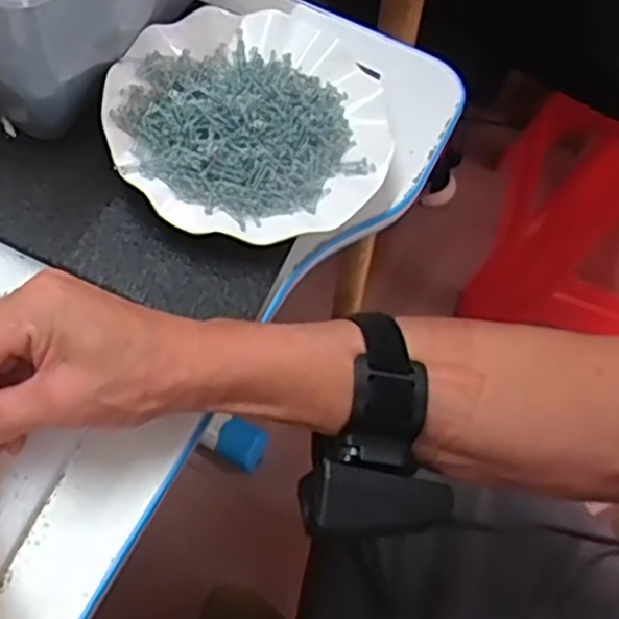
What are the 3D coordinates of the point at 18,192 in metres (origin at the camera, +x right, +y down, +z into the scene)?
(-0.180, -0.072, 0.434)

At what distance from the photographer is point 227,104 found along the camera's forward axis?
1.506 ft

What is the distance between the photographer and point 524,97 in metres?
1.373

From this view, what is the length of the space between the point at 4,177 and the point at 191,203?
0.121 m

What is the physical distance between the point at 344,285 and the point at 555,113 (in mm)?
600

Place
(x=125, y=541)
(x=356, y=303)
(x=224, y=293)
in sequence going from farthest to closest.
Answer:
1. (x=356, y=303)
2. (x=224, y=293)
3. (x=125, y=541)

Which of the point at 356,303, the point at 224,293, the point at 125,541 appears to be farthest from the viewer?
the point at 356,303

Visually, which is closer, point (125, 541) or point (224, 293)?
point (125, 541)

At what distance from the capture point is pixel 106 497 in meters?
0.390

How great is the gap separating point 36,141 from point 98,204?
0.207 ft

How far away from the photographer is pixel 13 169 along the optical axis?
0.439m

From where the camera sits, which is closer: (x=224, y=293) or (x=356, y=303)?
(x=224, y=293)

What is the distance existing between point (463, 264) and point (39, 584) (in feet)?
3.309

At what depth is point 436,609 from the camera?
0.591m

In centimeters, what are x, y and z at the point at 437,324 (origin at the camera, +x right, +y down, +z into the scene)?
(6.4, 0.5, 39.9)

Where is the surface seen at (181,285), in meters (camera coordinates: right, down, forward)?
(-0.075, -0.015, 0.428)

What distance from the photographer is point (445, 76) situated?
1.820 feet

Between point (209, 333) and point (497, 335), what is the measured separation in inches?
5.70

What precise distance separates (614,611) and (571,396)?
0.772ft

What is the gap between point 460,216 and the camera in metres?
1.319

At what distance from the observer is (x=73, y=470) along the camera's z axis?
391 mm

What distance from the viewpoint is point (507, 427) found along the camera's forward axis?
38.5cm

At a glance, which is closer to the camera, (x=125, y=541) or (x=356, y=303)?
(x=125, y=541)
